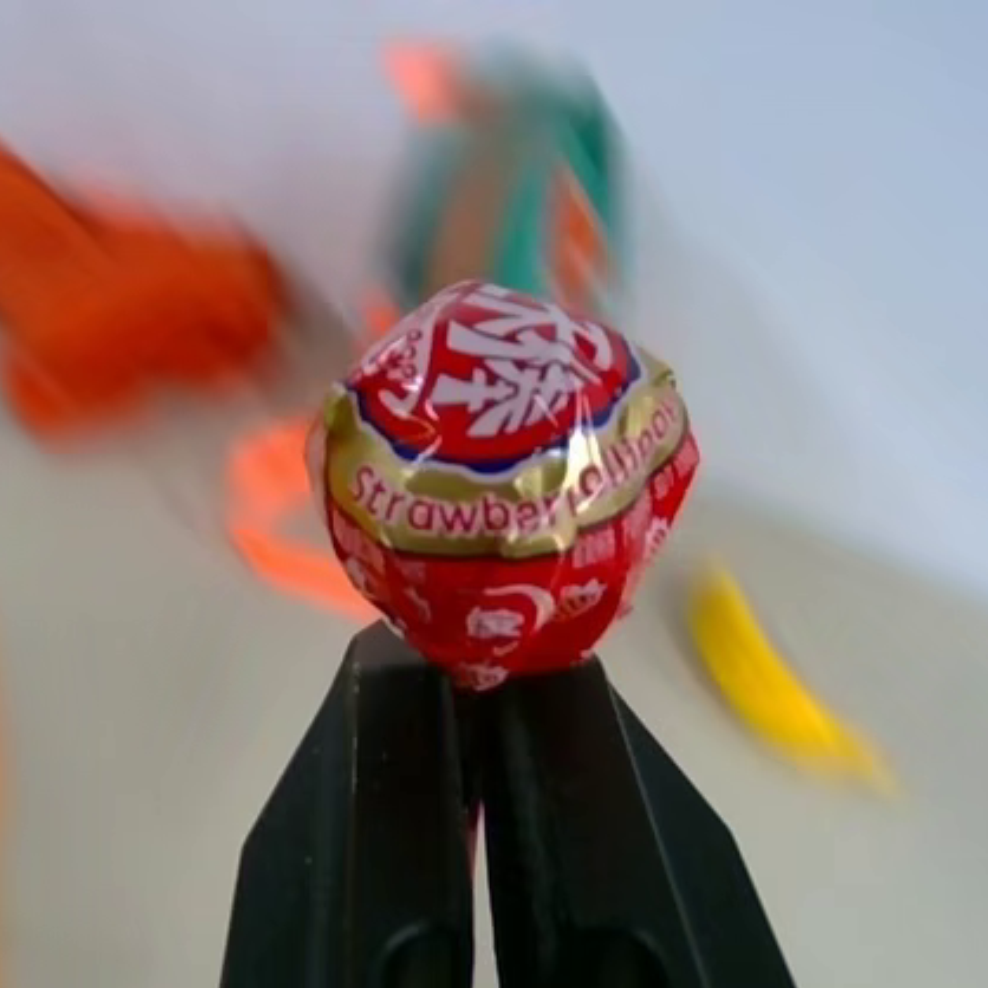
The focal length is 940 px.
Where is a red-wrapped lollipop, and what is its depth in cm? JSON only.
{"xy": [499, 488], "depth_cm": 6.5}
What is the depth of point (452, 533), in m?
0.07
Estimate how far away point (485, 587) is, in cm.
6.7
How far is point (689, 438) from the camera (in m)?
0.07
